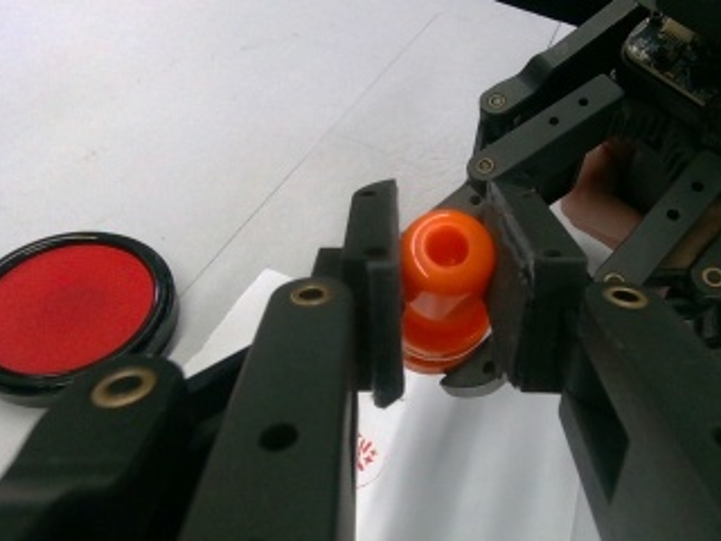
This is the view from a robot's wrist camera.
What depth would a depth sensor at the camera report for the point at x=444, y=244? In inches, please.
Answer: about 3.8 in
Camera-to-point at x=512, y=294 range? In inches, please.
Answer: about 3.4 in
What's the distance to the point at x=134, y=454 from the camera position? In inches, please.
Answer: about 2.0 in
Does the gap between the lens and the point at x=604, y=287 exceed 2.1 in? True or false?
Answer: true
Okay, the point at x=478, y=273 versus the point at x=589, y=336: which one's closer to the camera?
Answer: the point at x=589, y=336
